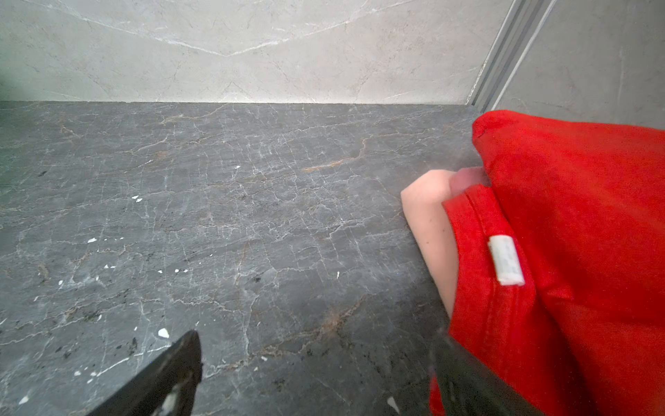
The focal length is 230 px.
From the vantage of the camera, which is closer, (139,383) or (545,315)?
(139,383)

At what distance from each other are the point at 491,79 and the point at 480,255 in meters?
0.405

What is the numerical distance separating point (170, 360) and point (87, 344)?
0.484 feet

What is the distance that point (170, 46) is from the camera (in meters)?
0.362

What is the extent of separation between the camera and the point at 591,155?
0.425 ft

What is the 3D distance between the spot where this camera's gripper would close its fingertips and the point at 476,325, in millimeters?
84

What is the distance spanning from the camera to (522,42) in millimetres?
356

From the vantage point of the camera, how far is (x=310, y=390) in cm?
14.8

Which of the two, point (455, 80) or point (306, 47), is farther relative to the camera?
point (455, 80)

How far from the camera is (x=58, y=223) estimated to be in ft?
0.745

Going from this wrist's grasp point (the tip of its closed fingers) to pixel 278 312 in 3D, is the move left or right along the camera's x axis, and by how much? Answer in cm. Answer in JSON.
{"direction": "left", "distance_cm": 2.9}

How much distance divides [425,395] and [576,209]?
0.420 ft

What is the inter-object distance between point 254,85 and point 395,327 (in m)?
0.404

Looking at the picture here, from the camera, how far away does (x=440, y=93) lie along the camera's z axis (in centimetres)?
42.8

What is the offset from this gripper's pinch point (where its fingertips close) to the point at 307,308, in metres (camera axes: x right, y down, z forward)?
(-0.007, 0.022, 0.086)

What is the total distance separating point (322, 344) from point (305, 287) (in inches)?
1.63

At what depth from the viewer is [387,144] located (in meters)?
0.322

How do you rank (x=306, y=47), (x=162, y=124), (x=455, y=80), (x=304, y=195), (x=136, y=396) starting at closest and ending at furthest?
(x=136, y=396) < (x=304, y=195) < (x=162, y=124) < (x=306, y=47) < (x=455, y=80)

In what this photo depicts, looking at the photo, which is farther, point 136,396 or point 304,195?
point 304,195

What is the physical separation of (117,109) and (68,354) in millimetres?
352

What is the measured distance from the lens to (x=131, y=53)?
0.366 m

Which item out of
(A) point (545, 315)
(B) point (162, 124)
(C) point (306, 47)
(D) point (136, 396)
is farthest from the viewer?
(C) point (306, 47)

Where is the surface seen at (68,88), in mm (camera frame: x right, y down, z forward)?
(-424, -191, 396)

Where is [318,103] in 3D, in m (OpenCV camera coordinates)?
(0.000, -0.169, 0.401)

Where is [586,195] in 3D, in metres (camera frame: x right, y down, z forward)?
(0.126, -0.006, 0.109)

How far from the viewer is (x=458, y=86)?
42.2 centimetres

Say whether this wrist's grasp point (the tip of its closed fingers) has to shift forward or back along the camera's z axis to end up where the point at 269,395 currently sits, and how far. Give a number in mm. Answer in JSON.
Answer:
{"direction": "forward", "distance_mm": 51}
